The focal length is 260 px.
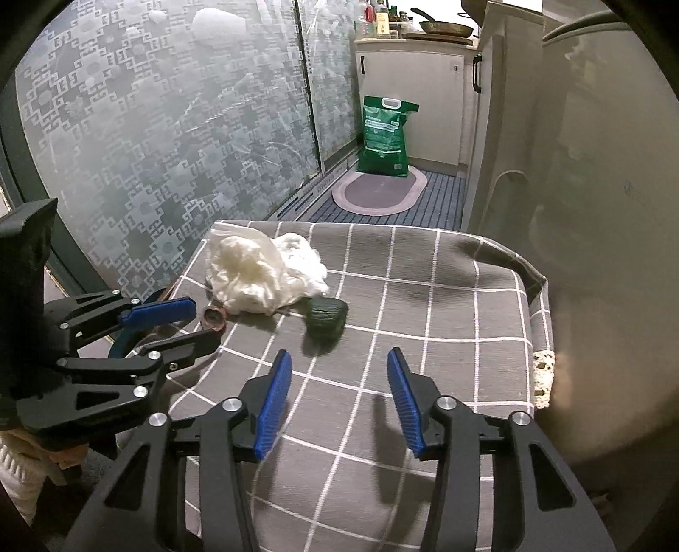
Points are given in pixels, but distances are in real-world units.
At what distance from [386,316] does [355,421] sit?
73 millimetres

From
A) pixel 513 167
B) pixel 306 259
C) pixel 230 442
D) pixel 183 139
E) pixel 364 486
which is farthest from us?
pixel 183 139

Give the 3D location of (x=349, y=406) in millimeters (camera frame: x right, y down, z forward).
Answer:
(6, 65, 131)

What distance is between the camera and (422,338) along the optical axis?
0.505 ft

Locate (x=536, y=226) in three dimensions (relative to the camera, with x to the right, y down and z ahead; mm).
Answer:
(293, -89, 296)

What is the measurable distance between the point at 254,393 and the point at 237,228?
120 mm

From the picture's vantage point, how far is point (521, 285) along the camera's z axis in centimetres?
15.4

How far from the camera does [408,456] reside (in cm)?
10.4

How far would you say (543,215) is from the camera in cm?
26.9

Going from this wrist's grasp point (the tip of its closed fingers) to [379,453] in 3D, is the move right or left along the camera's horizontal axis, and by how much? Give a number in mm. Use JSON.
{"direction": "right", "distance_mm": 19}

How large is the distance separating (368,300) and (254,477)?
0.434 feet

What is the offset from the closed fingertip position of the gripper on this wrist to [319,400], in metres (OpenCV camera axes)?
(-0.012, 0.027, 0.006)

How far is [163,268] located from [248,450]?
60.9cm

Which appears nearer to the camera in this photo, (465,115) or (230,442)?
(230,442)

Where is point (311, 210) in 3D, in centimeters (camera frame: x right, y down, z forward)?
(-11.1, -31.0, 103.7)

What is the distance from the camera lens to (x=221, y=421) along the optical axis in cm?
6.6

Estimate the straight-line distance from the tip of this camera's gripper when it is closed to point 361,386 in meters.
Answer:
0.025

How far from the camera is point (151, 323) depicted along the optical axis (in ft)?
0.497

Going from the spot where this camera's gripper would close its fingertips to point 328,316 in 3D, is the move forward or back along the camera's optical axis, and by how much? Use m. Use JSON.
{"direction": "forward", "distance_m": 0.020}

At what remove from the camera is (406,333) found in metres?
0.159

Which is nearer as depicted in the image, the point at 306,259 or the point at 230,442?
the point at 230,442

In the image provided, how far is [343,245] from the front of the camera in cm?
19.5

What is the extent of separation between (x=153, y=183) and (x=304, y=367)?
54.2cm

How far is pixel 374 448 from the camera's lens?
4.33 inches

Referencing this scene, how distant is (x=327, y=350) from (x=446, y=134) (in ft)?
4.311

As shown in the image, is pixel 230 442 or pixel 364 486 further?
pixel 364 486

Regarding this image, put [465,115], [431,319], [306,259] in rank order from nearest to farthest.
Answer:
[431,319] < [306,259] < [465,115]
